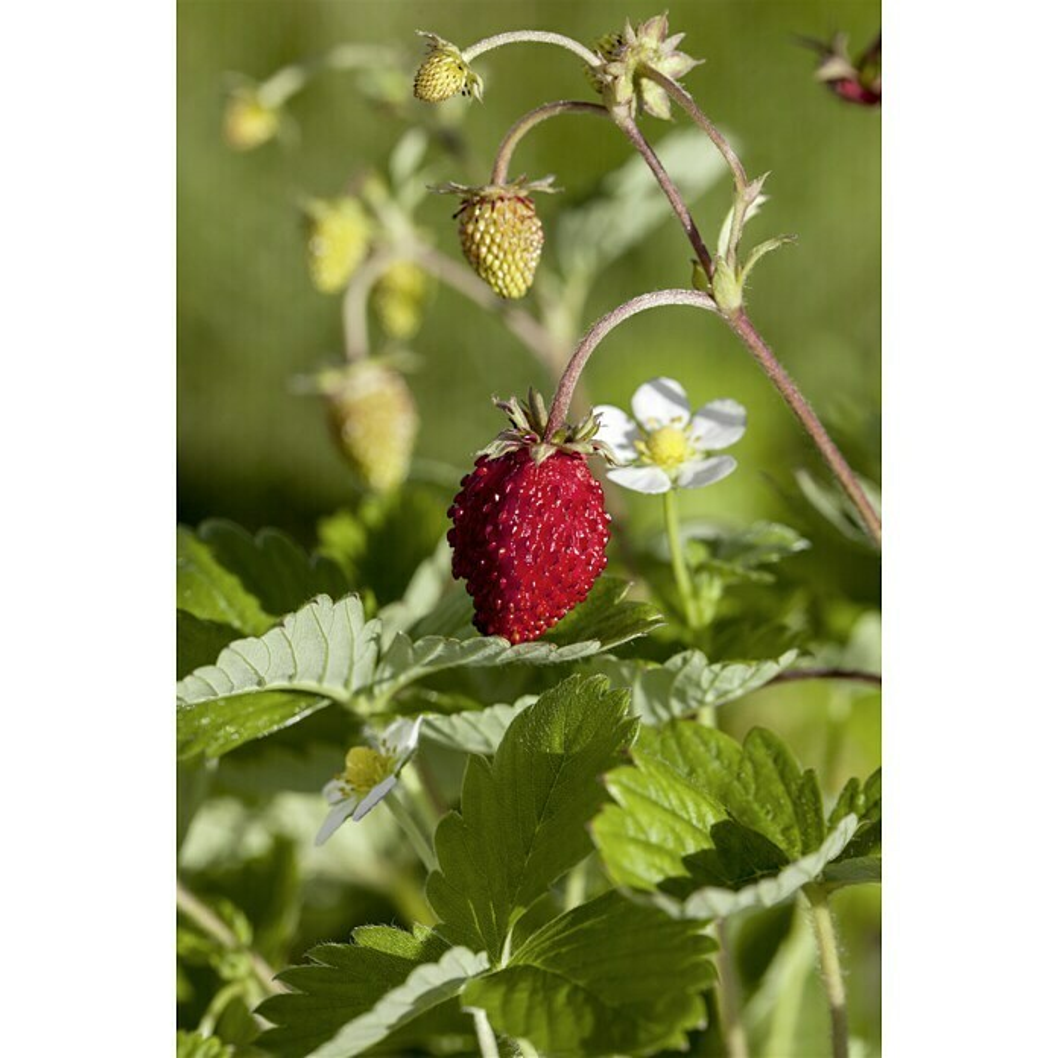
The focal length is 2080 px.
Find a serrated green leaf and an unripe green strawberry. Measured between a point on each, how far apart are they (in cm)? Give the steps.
Serrated green leaf: at (350, 669), depth ≈ 16.8 cm
Unripe green strawberry: at (374, 423), depth ≈ 22.7 cm
Difference in the image plane ≈ 2.3 cm
Depth difference = 22.7 - 16.8 = 5.9 cm
Total distance = √(difference in the image plane² + depth difference²) = √(2.3² + 5.9²) = 6.3 cm
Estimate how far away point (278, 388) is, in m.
0.282
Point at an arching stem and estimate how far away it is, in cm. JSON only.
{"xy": [602, 333], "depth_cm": 15.6}
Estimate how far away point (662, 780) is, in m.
0.151
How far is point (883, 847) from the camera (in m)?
0.159
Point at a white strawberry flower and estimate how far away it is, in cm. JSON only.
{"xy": [669, 438], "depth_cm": 18.5}
